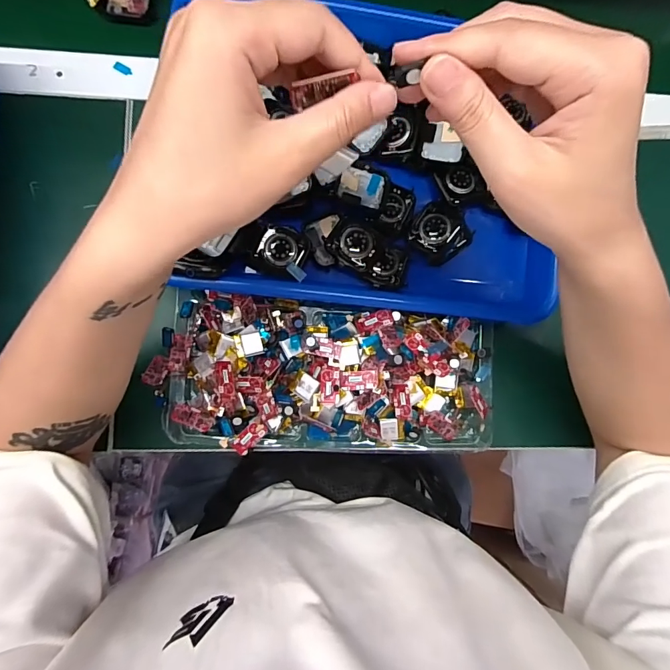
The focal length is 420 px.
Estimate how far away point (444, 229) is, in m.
0.331
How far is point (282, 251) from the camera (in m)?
0.318
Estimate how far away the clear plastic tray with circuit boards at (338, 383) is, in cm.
33.3
